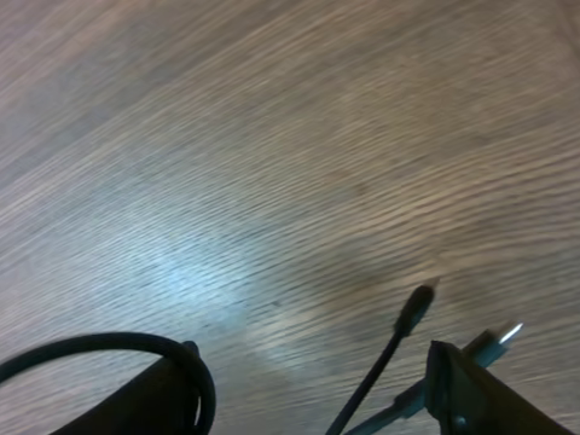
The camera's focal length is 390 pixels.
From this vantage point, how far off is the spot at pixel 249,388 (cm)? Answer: 19.0 centimetres
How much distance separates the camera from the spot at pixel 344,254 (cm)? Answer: 17.5 centimetres
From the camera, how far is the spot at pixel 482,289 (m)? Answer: 0.150 metres
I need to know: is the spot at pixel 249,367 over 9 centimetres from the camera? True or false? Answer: true
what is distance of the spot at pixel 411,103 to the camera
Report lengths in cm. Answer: 16.6 centimetres
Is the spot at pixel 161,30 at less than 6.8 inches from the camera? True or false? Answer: false
